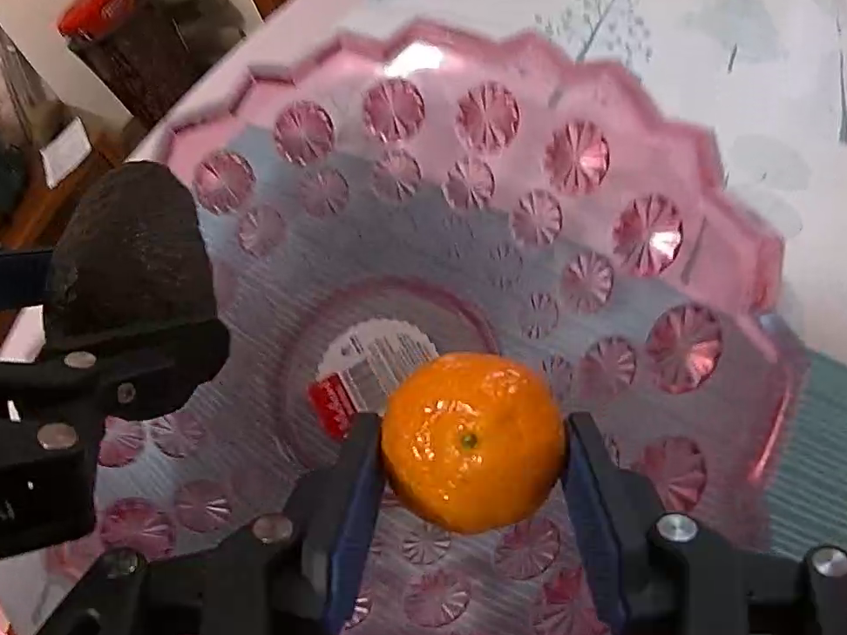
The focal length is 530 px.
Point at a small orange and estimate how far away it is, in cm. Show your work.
Pixel: (472, 428)
Edge pixels: (381, 443), (565, 443)
Apparent span = 565 - 381 = 184 px
Physical span ≈ 3.8 cm
Distance from the camera = focal length * physical span / apparent span = 530 * 3.8 / 184 = 10.9 cm
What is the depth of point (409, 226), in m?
0.23
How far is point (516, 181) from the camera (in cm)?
21.3
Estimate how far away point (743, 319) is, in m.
0.14
